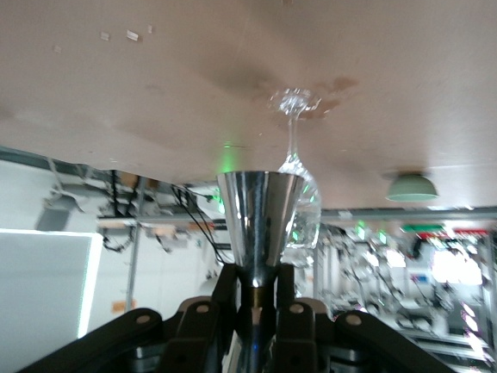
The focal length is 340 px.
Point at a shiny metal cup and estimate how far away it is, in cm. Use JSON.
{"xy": [261, 200], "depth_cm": 14.8}
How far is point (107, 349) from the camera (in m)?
0.095
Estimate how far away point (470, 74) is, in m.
0.376
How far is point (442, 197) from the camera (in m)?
1.270
